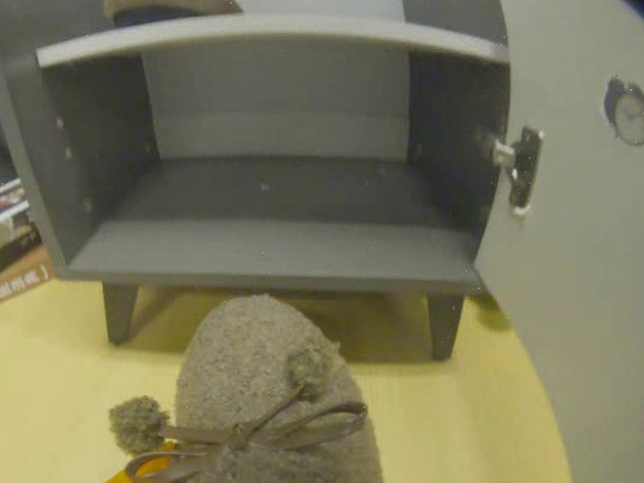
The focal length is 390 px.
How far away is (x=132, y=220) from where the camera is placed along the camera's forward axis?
33.8 centimetres

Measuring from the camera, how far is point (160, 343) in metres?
0.35

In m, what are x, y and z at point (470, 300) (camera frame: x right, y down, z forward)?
(0.194, 0.074, 0.469)

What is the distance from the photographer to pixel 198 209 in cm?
36.4

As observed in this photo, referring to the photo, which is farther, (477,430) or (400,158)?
(400,158)

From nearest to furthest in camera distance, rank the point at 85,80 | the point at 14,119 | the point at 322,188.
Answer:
the point at 14,119 < the point at 85,80 < the point at 322,188

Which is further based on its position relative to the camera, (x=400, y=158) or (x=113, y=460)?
(x=400, y=158)

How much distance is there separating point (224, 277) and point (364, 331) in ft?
0.62

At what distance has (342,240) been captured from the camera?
12.69 inches

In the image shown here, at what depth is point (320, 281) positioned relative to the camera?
277 millimetres

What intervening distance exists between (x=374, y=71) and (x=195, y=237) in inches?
13.97

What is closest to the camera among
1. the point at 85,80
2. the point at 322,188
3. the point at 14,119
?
the point at 14,119

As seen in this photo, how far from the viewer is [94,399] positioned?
27.4 centimetres

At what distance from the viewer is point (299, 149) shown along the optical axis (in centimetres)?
53.4

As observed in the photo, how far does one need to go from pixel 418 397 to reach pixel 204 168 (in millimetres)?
389

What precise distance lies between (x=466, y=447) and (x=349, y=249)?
0.712 feet

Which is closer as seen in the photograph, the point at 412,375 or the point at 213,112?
the point at 412,375

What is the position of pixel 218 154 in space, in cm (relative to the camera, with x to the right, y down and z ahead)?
(-13.7, -14.5, 52.9)

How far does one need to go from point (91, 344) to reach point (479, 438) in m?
0.40

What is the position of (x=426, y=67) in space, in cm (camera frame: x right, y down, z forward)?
(14.1, -23.3, 40.5)

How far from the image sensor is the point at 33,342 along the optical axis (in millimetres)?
328

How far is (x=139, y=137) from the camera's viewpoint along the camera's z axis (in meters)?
0.44

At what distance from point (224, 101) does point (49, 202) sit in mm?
317
